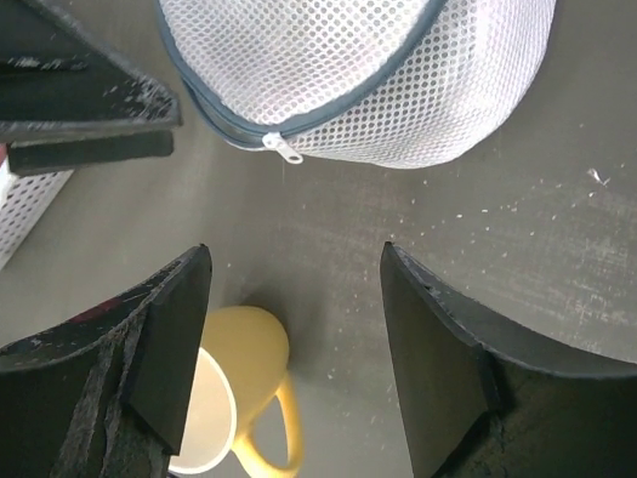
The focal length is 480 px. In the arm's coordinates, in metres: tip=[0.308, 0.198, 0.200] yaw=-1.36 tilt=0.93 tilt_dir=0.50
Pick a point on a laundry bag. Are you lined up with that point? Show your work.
Laundry bag: pixel (346, 28)
Spot straight below the gripper: (397, 222)
Error right in the image ≈ 0.003 m
Error up in the image ≈ 0.085 m
Image right, in the arm's axes = (cos(yaw), sin(yaw)) = (cos(-1.36), sin(-1.36)) = (0.209, -0.978)
Image up, in the arm's axes = (-sin(yaw), cos(yaw)) = (0.978, 0.209)
Move = error right × image right + error up × image up = 0.003 × (0.209, -0.978) + 0.085 × (0.978, 0.209) = (0.084, 0.015) m
New position = tip + move = (0.308, 0.198) + (0.084, 0.015) = (0.392, 0.213) m
Distance to move = √(0.084² + 0.015²) = 0.085 m
Lined up (within 0.02 m)? 0.085 ≥ 0.02, so no
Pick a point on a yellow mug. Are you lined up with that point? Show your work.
Yellow mug: pixel (240, 374)
Spot straight below the gripper: (397, 222)
Error right in the image ≈ -0.075 m
Error up in the image ≈ -0.085 m
Image right, in the arm's axes = (cos(yaw), sin(yaw)) = (cos(-1.36), sin(-1.36)) = (0.209, -0.978)
Image up, in the arm's axes = (-sin(yaw), cos(yaw)) = (0.978, 0.209)
Move = error right × image right + error up × image up = -0.075 × (0.209, -0.978) + (-0.085) × (0.978, 0.209) = (-0.099, 0.056) m
New position = tip + move = (0.308, 0.198) + (-0.099, 0.056) = (0.209, 0.254) m
Distance to move = √((-0.099)² + 0.056²) = 0.114 m
Lined up (within 0.02 m)? 0.114 ≥ 0.02, so no
